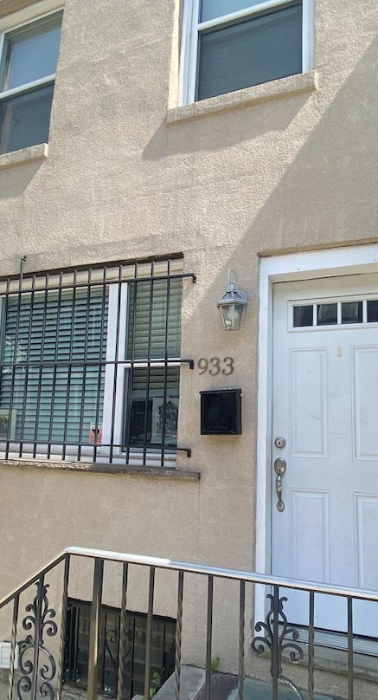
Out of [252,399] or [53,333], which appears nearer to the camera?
[252,399]

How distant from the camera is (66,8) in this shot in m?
4.74

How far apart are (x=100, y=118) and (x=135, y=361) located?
2.05 meters

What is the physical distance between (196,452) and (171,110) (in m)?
2.54

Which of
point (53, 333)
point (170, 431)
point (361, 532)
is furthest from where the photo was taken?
point (53, 333)

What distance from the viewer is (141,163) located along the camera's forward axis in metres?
3.99

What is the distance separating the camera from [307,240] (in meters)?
3.31

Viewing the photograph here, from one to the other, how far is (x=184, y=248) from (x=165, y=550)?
2.06 metres

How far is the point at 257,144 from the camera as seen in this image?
3.60m

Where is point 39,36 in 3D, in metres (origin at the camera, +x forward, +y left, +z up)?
(5.24, 1.48, 3.08)

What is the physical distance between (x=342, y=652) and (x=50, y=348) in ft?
9.79

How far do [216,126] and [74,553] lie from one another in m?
3.07

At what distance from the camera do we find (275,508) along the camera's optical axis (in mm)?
3212

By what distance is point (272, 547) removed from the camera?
3.16m

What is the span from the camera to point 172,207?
12.4 ft

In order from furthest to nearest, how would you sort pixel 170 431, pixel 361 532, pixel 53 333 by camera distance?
pixel 53 333 → pixel 170 431 → pixel 361 532

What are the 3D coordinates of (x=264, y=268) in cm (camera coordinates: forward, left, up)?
(342, -49, 53)

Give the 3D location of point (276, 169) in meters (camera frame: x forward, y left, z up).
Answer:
(3.49, -0.58, 1.19)

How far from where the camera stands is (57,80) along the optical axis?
460cm

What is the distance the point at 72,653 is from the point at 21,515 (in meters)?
1.04

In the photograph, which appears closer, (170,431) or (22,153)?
(170,431)

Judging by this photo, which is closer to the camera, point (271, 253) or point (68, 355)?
point (271, 253)

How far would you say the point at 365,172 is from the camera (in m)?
3.26
